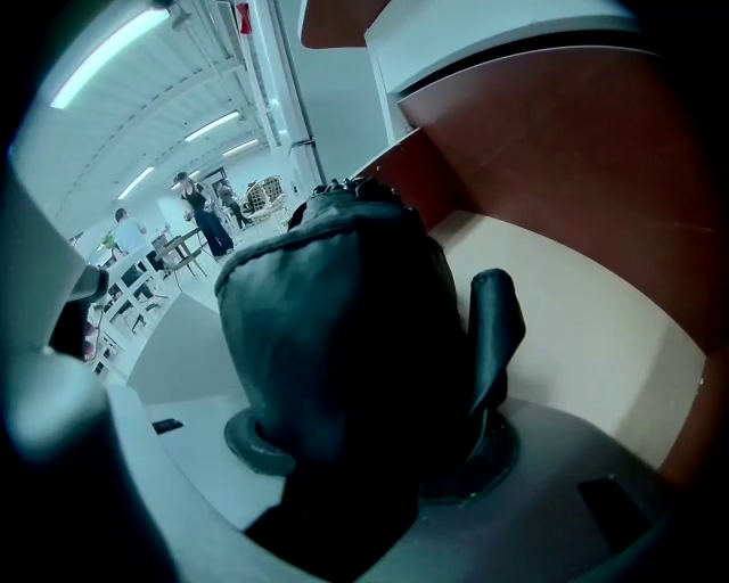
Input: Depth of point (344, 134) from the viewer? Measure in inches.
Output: about 14.5 inches
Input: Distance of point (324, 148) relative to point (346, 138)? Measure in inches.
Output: about 2.8 inches
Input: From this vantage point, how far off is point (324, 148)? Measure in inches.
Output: about 14.6 inches
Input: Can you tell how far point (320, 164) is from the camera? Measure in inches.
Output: about 15.4 inches
